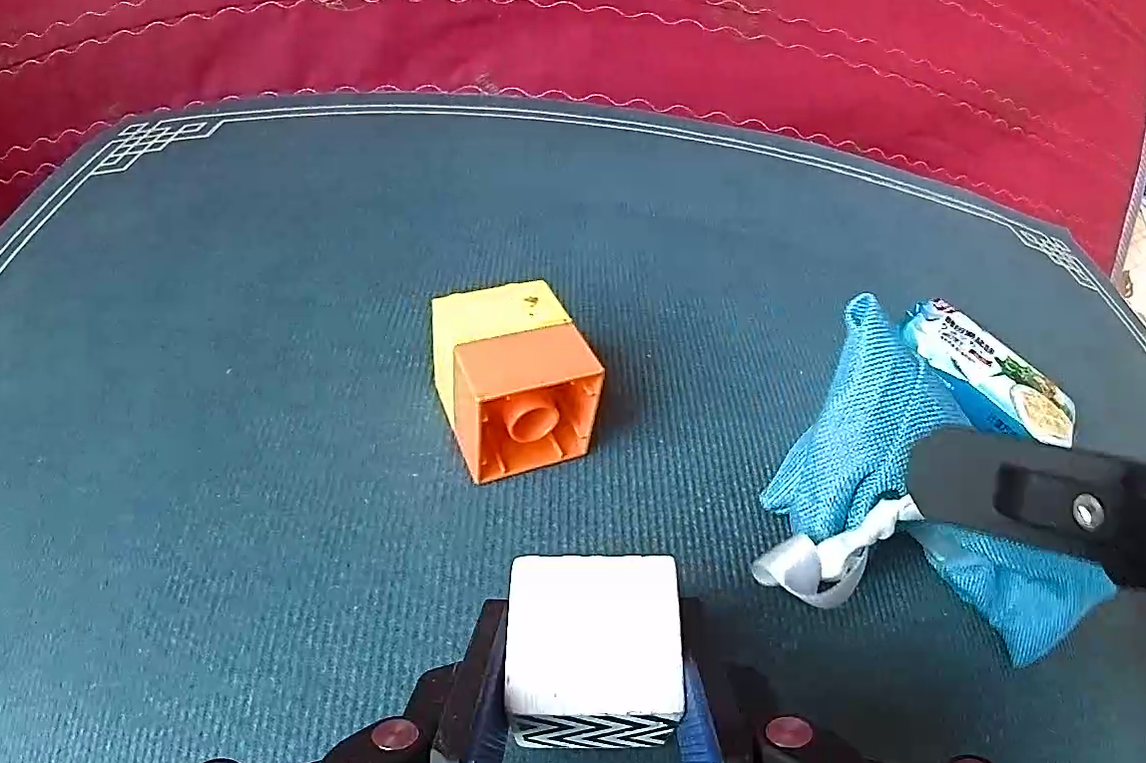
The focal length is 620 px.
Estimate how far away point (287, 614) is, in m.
0.12
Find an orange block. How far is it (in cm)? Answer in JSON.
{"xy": [523, 388], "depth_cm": 13.6}
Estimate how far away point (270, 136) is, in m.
0.27
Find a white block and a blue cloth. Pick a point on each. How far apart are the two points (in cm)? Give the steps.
White block: pixel (595, 626), depth ~ 10.6 cm
Blue cloth: pixel (889, 397), depth ~ 13.4 cm
Offset across the image ~ 8.2 cm
Depth offset = 13.4 - 10.6 = 2.8 cm
Distance = sqrt(offset across the image**2 + depth offset**2) = sqrt(8.2**2 + 2.8**2) = 8.7 cm
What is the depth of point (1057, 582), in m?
0.13
